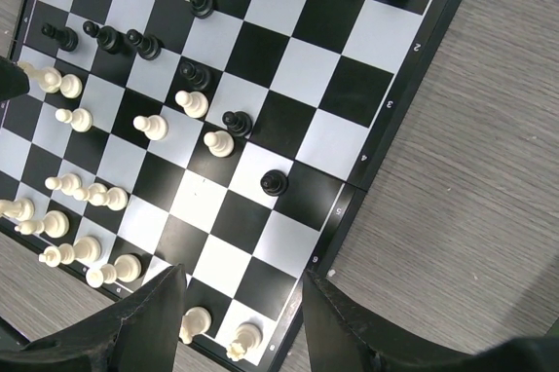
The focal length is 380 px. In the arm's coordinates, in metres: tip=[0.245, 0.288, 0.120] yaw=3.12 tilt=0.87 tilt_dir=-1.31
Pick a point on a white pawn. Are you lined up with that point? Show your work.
White pawn: pixel (194, 102)
Spot straight below the gripper: (289, 256)
Gap right in the picture: about -0.056 m
Gap up in the picture: about 0.092 m
Picture right, in the arm's axes = (cos(yaw), sin(yaw)) = (cos(3.12), sin(3.12)) = (-1.000, 0.022)
Picture up, in the arm's axes = (-sin(yaw), cos(yaw)) = (-0.022, -1.000)
Move = gap right * picture right + gap up * picture up = -0.056 * (-1.000, 0.022) + 0.092 * (-0.022, -1.000) = (0.054, -0.093) m
Target = tip + move = (0.245, 0.288) + (0.054, -0.093) = (0.299, 0.195) m
Length of the move = sqrt(0.054^2 + (-0.093)^2) = 0.108 m
Lined up (within 0.02 m)? 0.108 >= 0.02, so no
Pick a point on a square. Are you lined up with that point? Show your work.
Square: pixel (222, 265)
Spot straight below the gripper: (289, 256)
Gap right in the picture: about -0.044 m
Gap up in the picture: about -0.007 m
Picture right, in the arm's axes = (cos(yaw), sin(yaw)) = (cos(3.12), sin(3.12)) = (-1.000, 0.022)
Picture up, in the arm's axes = (-sin(yaw), cos(yaw)) = (-0.022, -1.000)
Move = gap right * picture right + gap up * picture up = -0.044 * (-1.000, 0.022) + (-0.007) * (-0.022, -1.000) = (0.044, 0.006) m
Target = tip + move = (0.245, 0.288) + (0.044, 0.006) = (0.289, 0.294) m
Length of the move = sqrt(0.044^2 + 0.006^2) = 0.044 m
Lined up (within 0.02 m)? 0.044 >= 0.02, so no
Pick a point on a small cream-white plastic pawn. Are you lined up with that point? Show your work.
Small cream-white plastic pawn: pixel (196, 320)
Spot straight below the gripper: (289, 256)
Gap right in the picture: about -0.057 m
Gap up in the picture: about -0.041 m
Picture right, in the arm's axes = (cos(yaw), sin(yaw)) = (cos(3.12), sin(3.12)) = (-1.000, 0.022)
Picture up, in the arm's axes = (-sin(yaw), cos(yaw)) = (-0.022, -1.000)
Move = gap right * picture right + gap up * picture up = -0.057 * (-1.000, 0.022) + (-0.041) * (-0.022, -1.000) = (0.058, 0.040) m
Target = tip + move = (0.245, 0.288) + (0.058, 0.040) = (0.303, 0.328) m
Length of the move = sqrt(0.058^2 + 0.040^2) = 0.070 m
Lined up (within 0.02 m)? 0.070 >= 0.02, so no
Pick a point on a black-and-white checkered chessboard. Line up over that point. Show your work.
Black-and-white checkered chessboard: pixel (323, 73)
Spot straight below the gripper: (289, 256)
Gap right in the picture: about 0.020 m
Gap up in the picture: about 0.105 m
Picture right, in the arm's axes = (cos(yaw), sin(yaw)) = (cos(3.12), sin(3.12)) = (-1.000, 0.022)
Picture up, in the arm's axes = (-sin(yaw), cos(yaw)) = (-0.022, -1.000)
Move = gap right * picture right + gap up * picture up = 0.020 * (-1.000, 0.022) + 0.105 * (-0.022, -1.000) = (-0.022, -0.105) m
Target = tip + move = (0.245, 0.288) + (-0.022, -0.105) = (0.223, 0.183) m
Length of the move = sqrt((-0.022)^2 + (-0.105)^2) = 0.107 m
Already lined up (within 0.02 m)? 0.107 >= 0.02, so no
